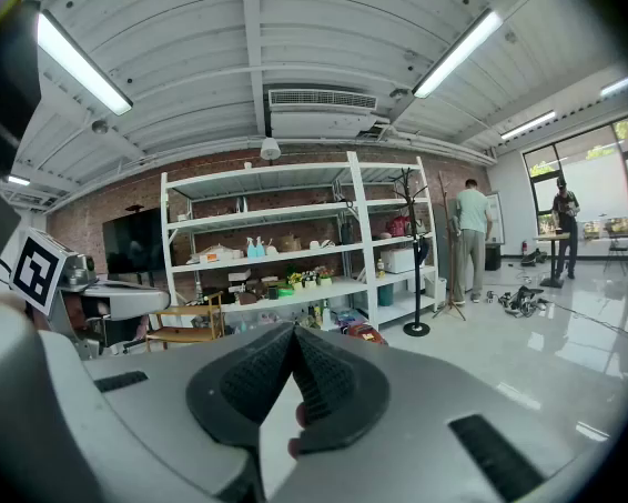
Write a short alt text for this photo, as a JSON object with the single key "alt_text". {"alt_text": "Fisheye view past a gripper's closed jaws towards white shelves against a brick wall, with two people standing on the right."}
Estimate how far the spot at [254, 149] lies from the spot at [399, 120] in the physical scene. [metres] 2.10
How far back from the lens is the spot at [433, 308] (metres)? 1.93
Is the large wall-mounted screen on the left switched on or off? The screen looks dark, so it appears to be switched off.
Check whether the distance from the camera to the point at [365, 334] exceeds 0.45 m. yes
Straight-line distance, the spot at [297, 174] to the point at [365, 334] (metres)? 1.62
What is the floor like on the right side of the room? It is a pale, glossy floor that reflects the light.
